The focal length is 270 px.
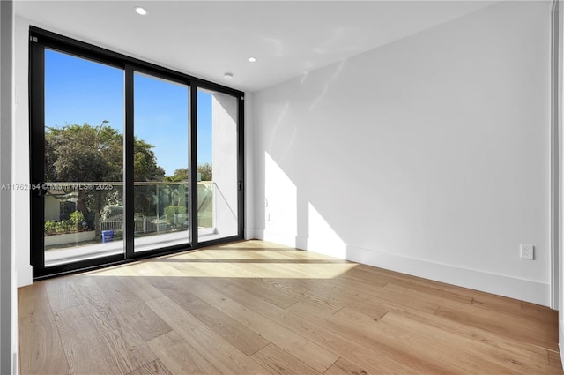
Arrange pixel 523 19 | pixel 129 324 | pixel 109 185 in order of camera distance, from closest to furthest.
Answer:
pixel 129 324
pixel 523 19
pixel 109 185

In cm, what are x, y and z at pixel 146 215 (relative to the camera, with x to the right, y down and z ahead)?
(-171, 36, 346)

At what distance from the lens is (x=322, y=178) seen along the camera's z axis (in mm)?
3541

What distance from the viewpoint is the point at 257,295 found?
2.31m

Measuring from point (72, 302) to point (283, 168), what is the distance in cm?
278

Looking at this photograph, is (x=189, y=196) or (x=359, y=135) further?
(x=189, y=196)

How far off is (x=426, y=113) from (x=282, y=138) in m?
1.96

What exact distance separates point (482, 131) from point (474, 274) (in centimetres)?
125

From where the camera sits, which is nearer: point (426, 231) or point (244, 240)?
point (426, 231)

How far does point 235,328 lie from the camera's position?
178cm

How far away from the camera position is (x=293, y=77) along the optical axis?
384 centimetres

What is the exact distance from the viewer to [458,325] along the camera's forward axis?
1829 mm

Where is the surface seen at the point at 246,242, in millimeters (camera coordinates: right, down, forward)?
(-556, 851, 4277)

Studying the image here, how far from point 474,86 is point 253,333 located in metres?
2.67

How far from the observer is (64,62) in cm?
285

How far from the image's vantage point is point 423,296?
7.49ft

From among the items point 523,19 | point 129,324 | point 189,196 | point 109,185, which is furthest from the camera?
point 189,196

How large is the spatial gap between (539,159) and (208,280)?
9.74 feet

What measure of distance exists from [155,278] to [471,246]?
2.94 metres

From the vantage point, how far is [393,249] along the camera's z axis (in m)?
2.91

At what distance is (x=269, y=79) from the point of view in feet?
12.9

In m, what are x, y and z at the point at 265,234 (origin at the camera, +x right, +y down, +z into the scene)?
(-0.26, 0.74, 4.34)

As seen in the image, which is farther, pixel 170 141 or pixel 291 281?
pixel 170 141
